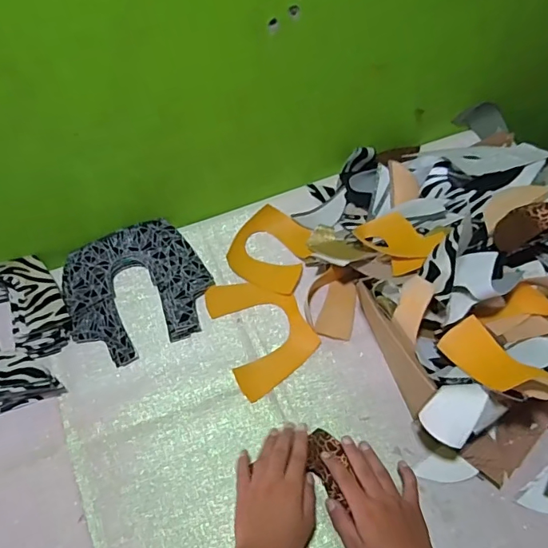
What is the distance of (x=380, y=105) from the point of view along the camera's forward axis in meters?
0.732

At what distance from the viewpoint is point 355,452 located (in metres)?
0.517

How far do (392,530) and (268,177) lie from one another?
0.507 m

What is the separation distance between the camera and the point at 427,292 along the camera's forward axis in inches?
20.85

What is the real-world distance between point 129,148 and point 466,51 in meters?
0.478

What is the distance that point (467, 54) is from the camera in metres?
0.723

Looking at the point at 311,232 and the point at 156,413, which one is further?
the point at 311,232

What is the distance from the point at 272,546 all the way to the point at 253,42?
534 mm

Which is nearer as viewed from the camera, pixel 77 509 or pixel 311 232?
pixel 77 509

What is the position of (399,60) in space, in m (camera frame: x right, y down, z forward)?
(0.161, -0.272, 0.673)

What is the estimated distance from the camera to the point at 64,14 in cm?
48.2

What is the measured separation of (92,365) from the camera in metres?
0.627

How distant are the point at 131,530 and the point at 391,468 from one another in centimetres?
31.1

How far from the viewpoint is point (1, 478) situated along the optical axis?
563 mm

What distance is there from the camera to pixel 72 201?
66.5 cm

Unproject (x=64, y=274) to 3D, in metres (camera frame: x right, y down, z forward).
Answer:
(-0.298, 0.004, 0.688)

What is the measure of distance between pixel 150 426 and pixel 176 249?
0.253m

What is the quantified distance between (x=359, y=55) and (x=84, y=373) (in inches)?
20.98

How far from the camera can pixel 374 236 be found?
674 millimetres

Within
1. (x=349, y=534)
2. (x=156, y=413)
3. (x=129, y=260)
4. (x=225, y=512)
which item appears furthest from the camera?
(x=129, y=260)

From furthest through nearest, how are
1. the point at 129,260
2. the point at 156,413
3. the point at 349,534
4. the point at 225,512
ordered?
the point at 129,260 → the point at 156,413 → the point at 225,512 → the point at 349,534

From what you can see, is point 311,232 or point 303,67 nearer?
point 303,67

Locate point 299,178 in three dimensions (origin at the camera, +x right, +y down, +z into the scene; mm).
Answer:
(39, -143, 780)
